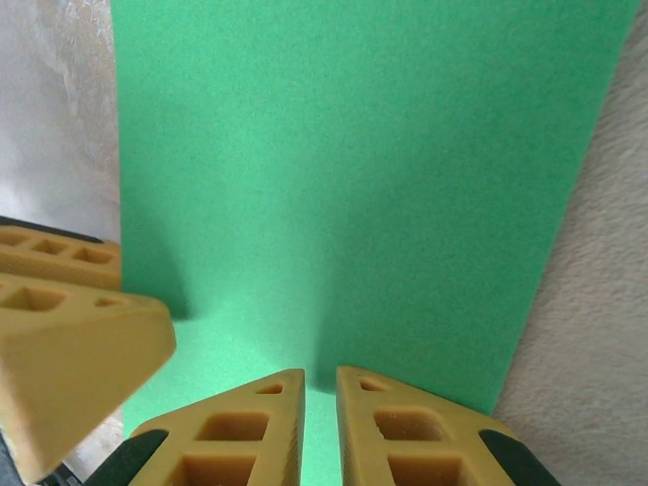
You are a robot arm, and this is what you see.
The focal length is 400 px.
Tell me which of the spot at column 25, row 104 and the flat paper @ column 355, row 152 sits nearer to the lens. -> The flat paper @ column 355, row 152.
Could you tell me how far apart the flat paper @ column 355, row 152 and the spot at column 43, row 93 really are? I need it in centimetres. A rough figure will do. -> Around 12 centimetres.
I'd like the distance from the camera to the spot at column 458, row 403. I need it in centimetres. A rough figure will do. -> Around 7 centimetres.
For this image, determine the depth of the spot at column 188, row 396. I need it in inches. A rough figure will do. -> Around 5 inches.
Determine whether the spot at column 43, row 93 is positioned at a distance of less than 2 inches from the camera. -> Nope.
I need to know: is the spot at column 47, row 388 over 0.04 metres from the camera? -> Yep.
